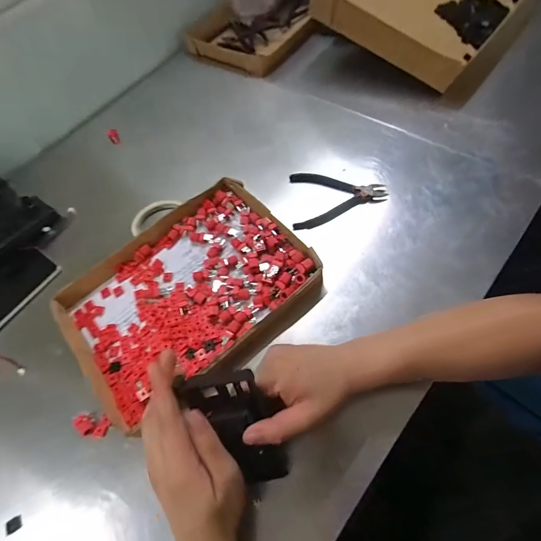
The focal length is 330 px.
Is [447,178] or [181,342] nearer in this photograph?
[181,342]

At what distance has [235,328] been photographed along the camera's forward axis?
1.385 ft

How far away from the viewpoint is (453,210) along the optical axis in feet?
1.54

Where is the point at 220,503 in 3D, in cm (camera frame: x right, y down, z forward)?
(-4.1, 19.1, 26.8)

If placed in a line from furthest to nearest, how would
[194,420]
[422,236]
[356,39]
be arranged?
[356,39], [422,236], [194,420]

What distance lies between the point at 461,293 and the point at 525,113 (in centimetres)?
81.2

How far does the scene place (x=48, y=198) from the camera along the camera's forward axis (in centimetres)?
72.4

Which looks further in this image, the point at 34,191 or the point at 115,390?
the point at 34,191

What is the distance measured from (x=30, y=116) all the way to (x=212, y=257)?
52.5 cm

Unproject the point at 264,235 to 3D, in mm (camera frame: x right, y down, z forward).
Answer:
(-8, -51, 473)

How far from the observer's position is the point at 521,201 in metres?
0.46

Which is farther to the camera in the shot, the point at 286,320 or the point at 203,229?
the point at 203,229

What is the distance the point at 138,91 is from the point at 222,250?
1.784 ft

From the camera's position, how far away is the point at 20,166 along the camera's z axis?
26.26 inches

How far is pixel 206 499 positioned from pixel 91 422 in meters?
0.22

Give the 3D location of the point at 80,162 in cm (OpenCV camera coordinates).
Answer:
(-43.9, -25.0, 75.4)

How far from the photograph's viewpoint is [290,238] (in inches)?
18.21

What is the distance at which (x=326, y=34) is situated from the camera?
71.8 cm

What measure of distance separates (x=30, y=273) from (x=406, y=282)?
0.60m

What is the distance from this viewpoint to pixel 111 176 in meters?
0.81

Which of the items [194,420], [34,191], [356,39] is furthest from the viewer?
[34,191]

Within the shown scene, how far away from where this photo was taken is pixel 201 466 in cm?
27.0

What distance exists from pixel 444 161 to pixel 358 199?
0.516 ft
